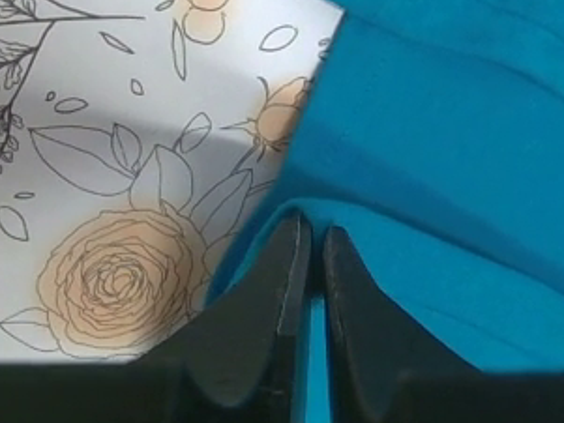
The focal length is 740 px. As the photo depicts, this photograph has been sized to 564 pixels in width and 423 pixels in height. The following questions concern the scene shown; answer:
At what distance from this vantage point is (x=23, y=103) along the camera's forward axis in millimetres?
148

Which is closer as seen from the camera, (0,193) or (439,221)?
(0,193)

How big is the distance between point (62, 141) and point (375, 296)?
0.08 m

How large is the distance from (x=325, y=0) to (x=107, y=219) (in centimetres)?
7.1

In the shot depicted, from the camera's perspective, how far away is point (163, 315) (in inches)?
7.41

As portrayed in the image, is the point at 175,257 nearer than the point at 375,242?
Yes

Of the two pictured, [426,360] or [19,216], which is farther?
[19,216]

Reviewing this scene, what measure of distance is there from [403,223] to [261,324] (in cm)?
12.7

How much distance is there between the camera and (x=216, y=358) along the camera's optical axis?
8.1cm

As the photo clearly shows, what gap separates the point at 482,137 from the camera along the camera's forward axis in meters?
0.21

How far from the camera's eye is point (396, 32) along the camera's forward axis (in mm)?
173

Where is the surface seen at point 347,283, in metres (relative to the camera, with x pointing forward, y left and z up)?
(0.107, -0.010, -0.010)

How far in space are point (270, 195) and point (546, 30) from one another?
86 mm

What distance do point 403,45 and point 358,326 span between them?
0.11 meters

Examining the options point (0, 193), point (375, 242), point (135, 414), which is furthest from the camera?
point (375, 242)

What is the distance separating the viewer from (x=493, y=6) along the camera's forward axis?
0.589ft

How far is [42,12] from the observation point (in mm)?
142

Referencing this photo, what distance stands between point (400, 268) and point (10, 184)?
110 mm

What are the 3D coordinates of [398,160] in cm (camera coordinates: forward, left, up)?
(19.9, -3.2, 1.4)

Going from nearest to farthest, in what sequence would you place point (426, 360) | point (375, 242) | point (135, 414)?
point (135, 414)
point (426, 360)
point (375, 242)

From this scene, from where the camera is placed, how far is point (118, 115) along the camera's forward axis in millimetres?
158

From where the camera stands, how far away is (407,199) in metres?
0.21

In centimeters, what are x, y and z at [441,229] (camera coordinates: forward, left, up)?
(22.2, -4.8, -0.5)
